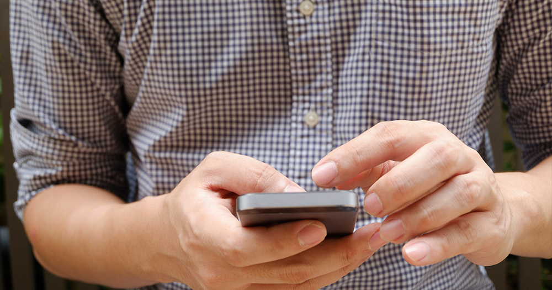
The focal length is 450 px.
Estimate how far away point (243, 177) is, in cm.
27.4
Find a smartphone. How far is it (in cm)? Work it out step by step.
Position in the image: (301, 209)
Edges: (235, 206), (357, 211)
Size in the image = √((357 - 235)² + (211 - 206)²) = 122 px
Physical size ≈ 5.9 cm
Depth = focal length × physical size / size in the image = 450 × 5.9 / 122 = 21.8 cm
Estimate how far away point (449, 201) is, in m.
0.248
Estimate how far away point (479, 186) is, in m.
0.250
